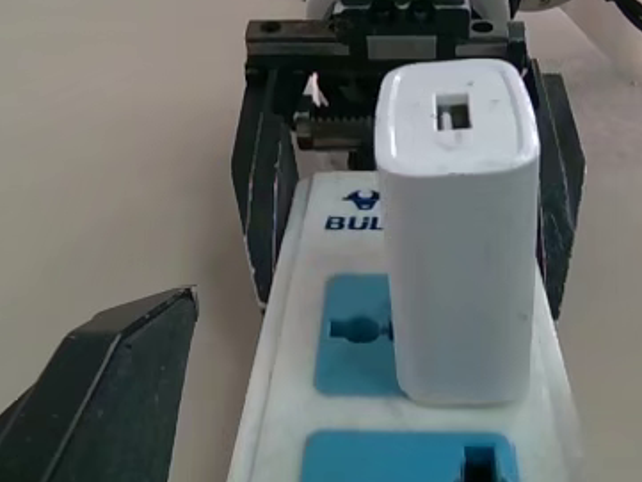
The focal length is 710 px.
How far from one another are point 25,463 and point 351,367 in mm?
76

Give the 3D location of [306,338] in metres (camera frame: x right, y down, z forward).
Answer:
(-0.003, 0.020, 0.140)

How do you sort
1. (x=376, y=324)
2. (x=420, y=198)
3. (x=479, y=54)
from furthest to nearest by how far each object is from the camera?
(x=479, y=54) > (x=376, y=324) > (x=420, y=198)

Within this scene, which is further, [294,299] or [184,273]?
[184,273]

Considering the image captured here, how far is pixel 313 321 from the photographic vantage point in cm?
14.5

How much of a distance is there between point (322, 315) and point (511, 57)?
0.334 feet

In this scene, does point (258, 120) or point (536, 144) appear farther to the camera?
point (258, 120)

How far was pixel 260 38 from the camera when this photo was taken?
0.198 meters

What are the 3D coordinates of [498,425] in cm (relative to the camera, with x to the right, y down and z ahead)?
(3.0, 3.2, 11.7)

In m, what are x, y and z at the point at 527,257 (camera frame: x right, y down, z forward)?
(0.032, 0.002, 0.107)

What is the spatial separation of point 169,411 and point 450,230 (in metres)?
0.048

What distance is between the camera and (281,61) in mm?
200

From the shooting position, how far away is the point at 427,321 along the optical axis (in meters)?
0.112

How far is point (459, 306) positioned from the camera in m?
0.110

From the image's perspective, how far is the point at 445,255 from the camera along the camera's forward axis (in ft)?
0.347

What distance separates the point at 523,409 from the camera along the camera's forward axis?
120mm

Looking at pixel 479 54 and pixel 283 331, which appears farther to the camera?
pixel 479 54

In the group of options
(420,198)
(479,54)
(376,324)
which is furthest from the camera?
(479,54)

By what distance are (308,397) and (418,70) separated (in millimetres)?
63

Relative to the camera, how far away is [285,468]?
0.378 feet

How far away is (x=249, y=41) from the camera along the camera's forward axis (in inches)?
7.82

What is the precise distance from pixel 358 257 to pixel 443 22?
72 millimetres

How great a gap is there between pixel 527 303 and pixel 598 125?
0.216 meters
